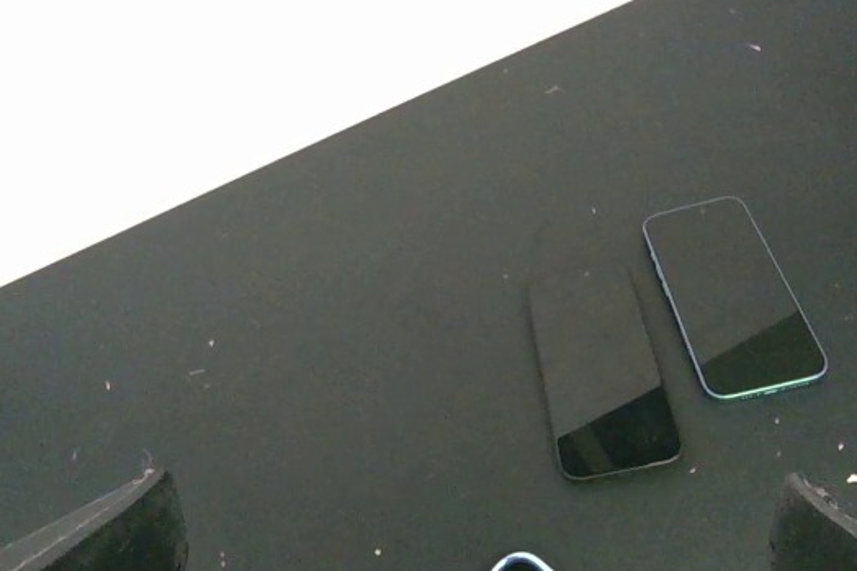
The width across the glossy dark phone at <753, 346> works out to 7 cm.
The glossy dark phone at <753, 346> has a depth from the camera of 38 cm.
